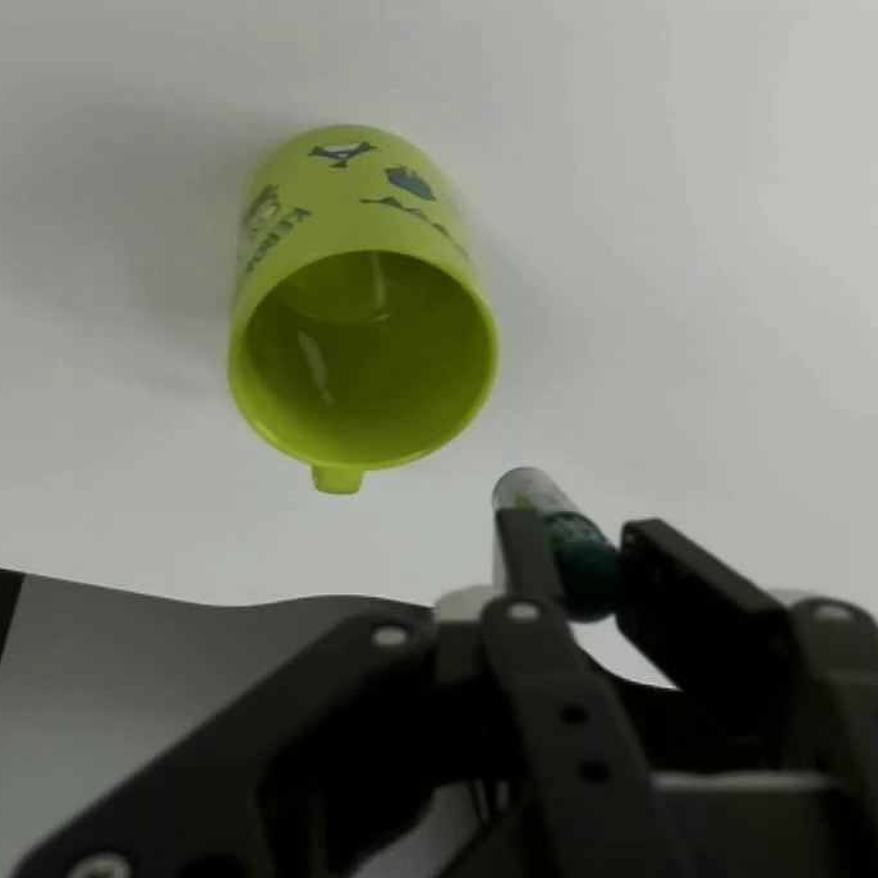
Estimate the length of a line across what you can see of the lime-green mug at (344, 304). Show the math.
Actual size ≈ 12.1 cm
Opposite edges: (292, 140), (397, 466)
Apparent size = √((397 - 292)² + (466 - 140)²) = 342 px
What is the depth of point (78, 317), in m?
0.372
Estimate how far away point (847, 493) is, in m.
0.496
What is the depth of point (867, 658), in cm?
11.5
